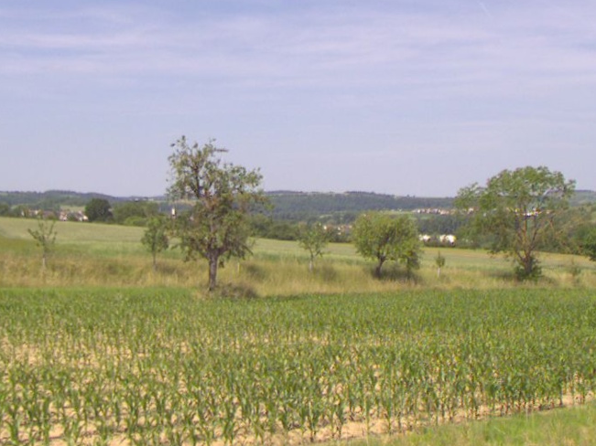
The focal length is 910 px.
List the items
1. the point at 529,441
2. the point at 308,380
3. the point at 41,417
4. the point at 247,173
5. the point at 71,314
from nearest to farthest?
the point at 41,417
the point at 529,441
the point at 308,380
the point at 71,314
the point at 247,173

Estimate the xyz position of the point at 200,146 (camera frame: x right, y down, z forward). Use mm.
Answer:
(-4185, -3097, 38439)

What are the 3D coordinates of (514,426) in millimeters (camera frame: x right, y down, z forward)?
(2770, 2522, 11818)

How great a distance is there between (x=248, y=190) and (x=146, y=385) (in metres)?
26.9

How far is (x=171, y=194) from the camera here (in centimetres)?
3813

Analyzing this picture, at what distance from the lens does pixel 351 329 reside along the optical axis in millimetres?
24355

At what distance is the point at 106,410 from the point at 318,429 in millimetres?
2822

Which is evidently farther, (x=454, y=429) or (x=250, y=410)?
(x=250, y=410)

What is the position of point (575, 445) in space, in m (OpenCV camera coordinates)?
(3.36, 2.61, 11.20)

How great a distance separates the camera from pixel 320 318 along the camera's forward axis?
26992 millimetres

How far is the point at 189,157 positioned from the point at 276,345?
19.0m

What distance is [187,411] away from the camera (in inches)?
416

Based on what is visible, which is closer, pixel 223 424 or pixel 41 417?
pixel 41 417

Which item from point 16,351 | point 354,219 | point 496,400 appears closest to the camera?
point 496,400

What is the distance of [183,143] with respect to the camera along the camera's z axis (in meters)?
37.9

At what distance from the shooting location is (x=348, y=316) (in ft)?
92.0

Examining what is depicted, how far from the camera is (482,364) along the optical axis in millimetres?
16168

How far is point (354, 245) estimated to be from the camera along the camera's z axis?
73308 millimetres

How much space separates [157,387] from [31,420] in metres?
2.38

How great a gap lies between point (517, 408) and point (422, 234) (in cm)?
5971

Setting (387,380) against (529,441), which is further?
(387,380)

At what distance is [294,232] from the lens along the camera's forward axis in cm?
6718

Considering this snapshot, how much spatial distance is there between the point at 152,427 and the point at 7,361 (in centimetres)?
488
